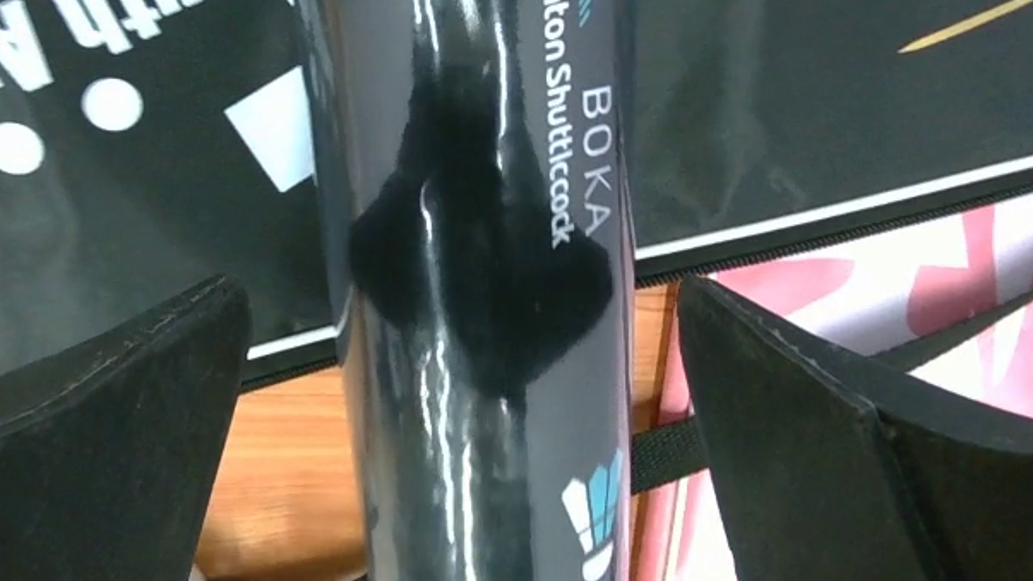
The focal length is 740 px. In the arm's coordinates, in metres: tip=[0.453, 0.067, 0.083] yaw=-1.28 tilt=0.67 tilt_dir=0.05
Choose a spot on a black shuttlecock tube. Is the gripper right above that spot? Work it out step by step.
Black shuttlecock tube: at (468, 55)
Spot straight below the gripper: (437, 294)
Gap right in the image ~ 0.004 m
Gap up in the image ~ 0.048 m
Image right, in the arm's axes = (cos(yaw), sin(yaw)) = (cos(-1.28), sin(-1.28)) = (0.287, -0.958)
Image up, in the arm's axes = (-sin(yaw), cos(yaw)) = (0.958, 0.287)
Move = gap right * image right + gap up * image up = 0.004 * (0.287, -0.958) + 0.048 * (0.958, 0.287) = (0.047, 0.010) m
New position = tip + move = (0.453, 0.067) + (0.047, 0.010) = (0.500, 0.077) m
Distance to move = sqrt(0.047**2 + 0.010**2) = 0.048 m
Lined up (within 0.02 m)? 0.048 >= 0.02, so no
